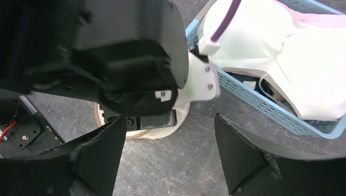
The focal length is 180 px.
Operator: What is the Euclidean distance between the spot at pixel (219, 98) and the spot at pixel (19, 80) (centimetres)? Return JSON.
Robot: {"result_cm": 33.4}
Operator: The spot at pixel (290, 49) — depth (centimetres)? Return JSON.
Robot: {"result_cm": 29.5}
Operator: So is the spot at pixel (219, 98) further from the camera than 20 cm, would you say? Return JSON.
Robot: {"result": true}
Operator: Report the depth value at the spot at pixel (71, 77). Answer in centimetres. Return JSON.
Robot: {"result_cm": 12.2}
Operator: How far from the camera would you say the spot at pixel (19, 80) is (centimetres)? Return JSON.
Robot: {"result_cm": 9.6}
Operator: Which would the camera see as farther away: the spot at pixel (273, 170) or the spot at pixel (101, 150)? Return JSON.
Robot: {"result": "spot at pixel (101, 150)"}
Operator: How far is it from the spot at pixel (101, 150) over to the spot at pixel (71, 77) (centimetres)? Return JSON.
Robot: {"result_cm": 5.9}
Operator: how far is the spot at pixel (290, 49) from the spot at pixel (134, 183) in real life
Answer in centimetres. Return JSON.
Robot: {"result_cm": 37.8}
